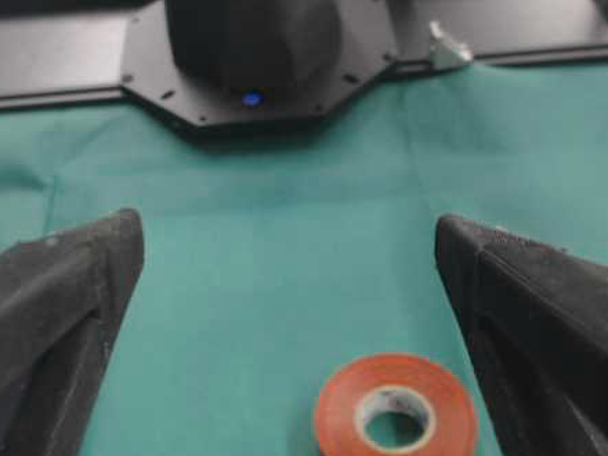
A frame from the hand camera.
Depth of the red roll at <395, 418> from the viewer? The red roll at <395, 418> appears at a camera distance of 0.429 meters.
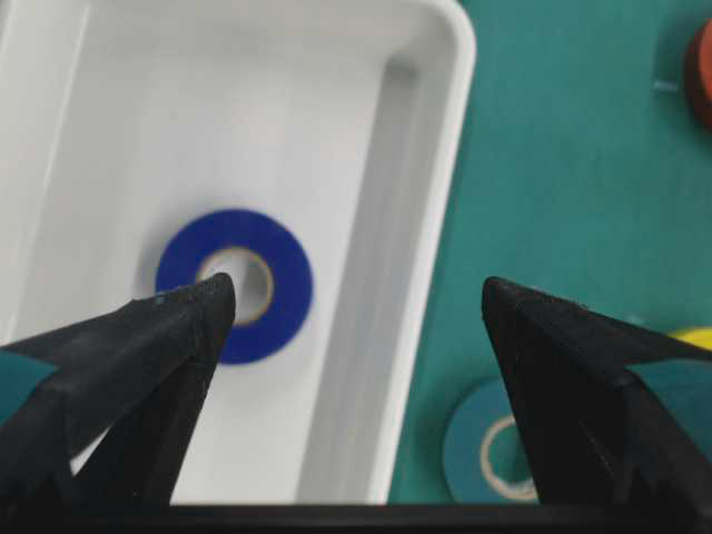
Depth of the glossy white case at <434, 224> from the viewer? The glossy white case at <434, 224> appears at a camera distance of 0.315 meters.
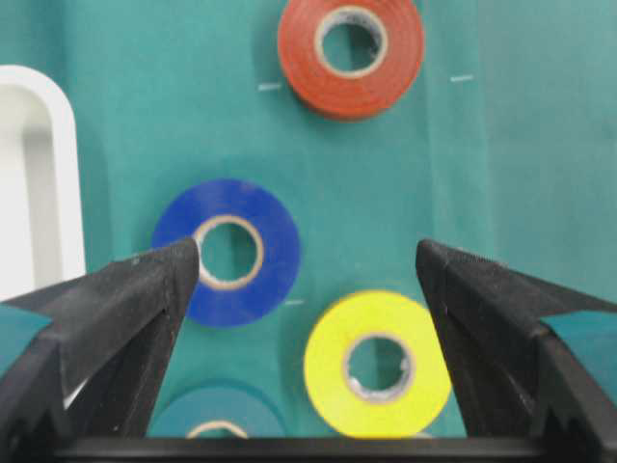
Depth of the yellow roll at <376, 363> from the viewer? The yellow roll at <376, 363> appears at a camera distance of 0.326 meters.
